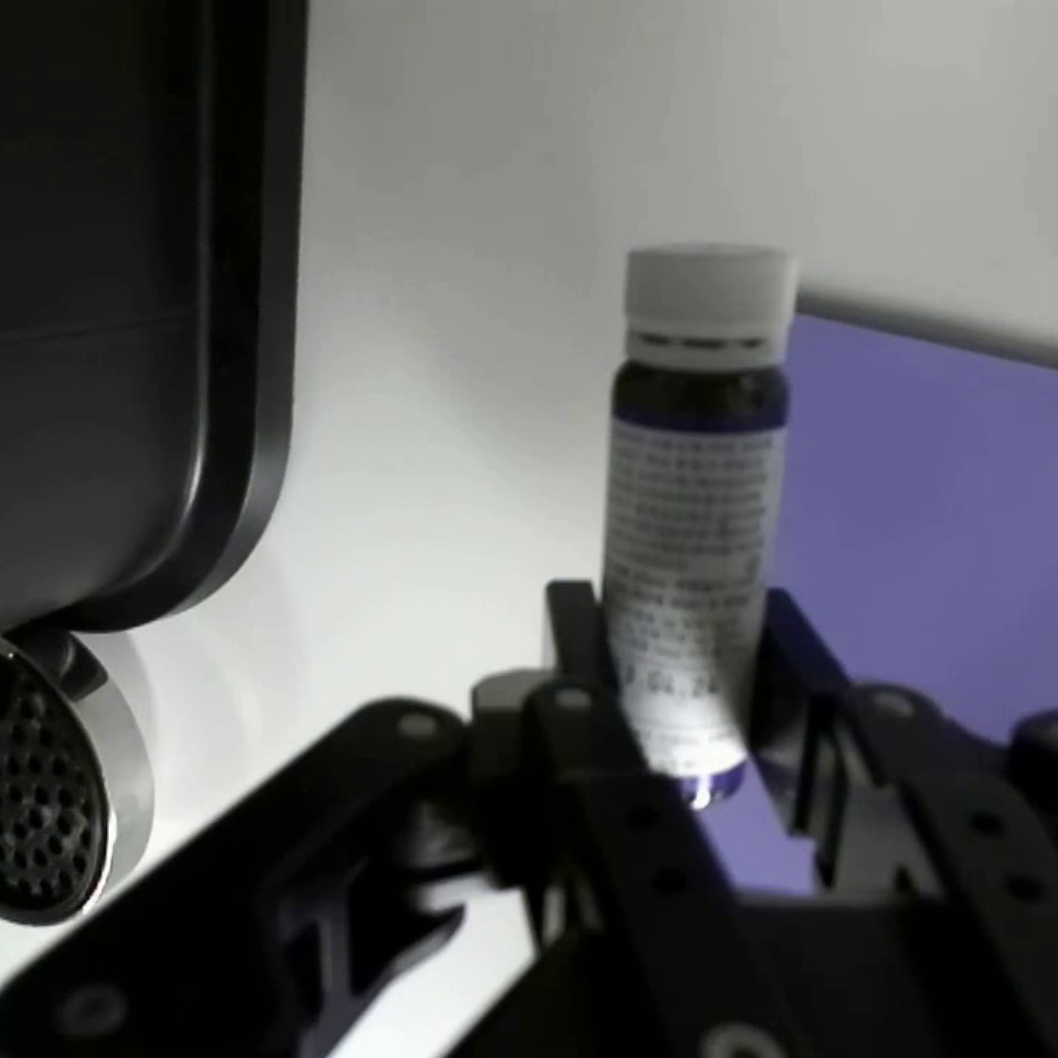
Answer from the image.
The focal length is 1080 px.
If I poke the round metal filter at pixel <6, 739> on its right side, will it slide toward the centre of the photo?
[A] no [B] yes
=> A
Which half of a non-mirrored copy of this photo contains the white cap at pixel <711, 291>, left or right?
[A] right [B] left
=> A
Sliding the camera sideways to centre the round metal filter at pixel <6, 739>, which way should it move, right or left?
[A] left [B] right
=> A
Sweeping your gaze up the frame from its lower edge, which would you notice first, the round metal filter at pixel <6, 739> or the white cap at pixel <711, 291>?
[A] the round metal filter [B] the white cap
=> A
